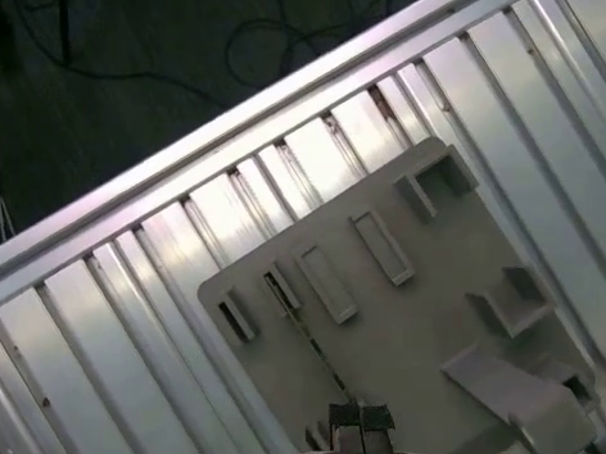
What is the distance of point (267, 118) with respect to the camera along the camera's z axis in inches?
15.06

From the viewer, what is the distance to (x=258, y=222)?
0.374 meters

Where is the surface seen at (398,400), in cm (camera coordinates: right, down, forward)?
(6.8, 12.3, 35.5)

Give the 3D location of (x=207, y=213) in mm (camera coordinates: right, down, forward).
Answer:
(-69, -10, 371)

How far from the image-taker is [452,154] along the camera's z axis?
0.325 m

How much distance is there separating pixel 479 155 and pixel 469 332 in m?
0.131

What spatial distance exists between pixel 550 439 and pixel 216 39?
1.184m

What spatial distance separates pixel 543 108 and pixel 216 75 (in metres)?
0.970

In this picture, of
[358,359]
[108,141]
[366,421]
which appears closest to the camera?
[366,421]

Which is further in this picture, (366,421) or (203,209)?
(203,209)

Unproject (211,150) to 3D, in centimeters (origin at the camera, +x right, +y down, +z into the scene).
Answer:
(-6.8, -5.7, 38.3)

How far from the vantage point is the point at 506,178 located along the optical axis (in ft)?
1.210

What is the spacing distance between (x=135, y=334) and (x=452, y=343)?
8.96 inches

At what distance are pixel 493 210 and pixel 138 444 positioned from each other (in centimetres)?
30.7

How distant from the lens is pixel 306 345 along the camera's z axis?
0.357 meters

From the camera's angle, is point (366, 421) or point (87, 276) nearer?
point (366, 421)

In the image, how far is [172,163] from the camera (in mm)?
373

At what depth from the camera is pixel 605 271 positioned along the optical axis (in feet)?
1.198

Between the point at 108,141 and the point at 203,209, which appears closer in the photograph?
the point at 203,209

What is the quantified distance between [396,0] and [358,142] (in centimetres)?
99.5

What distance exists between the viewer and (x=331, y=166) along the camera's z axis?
37.1cm

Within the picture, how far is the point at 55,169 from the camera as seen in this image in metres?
1.218

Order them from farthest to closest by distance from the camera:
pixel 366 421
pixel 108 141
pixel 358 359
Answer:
pixel 108 141, pixel 358 359, pixel 366 421
